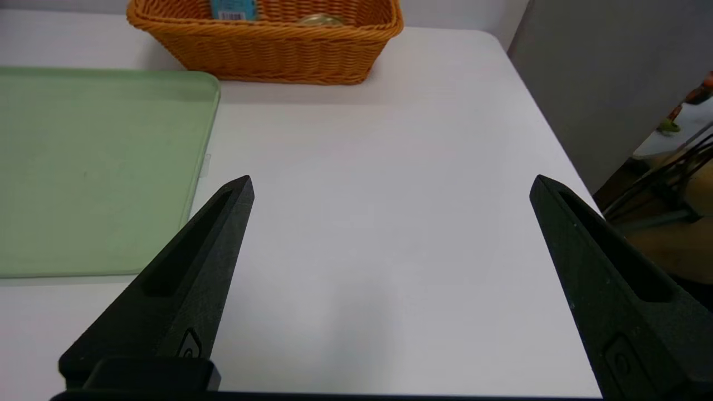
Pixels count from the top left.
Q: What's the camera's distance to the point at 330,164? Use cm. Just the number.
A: 36.8
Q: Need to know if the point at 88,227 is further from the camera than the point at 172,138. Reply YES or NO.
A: NO
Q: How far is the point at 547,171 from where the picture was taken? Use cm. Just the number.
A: 39.0
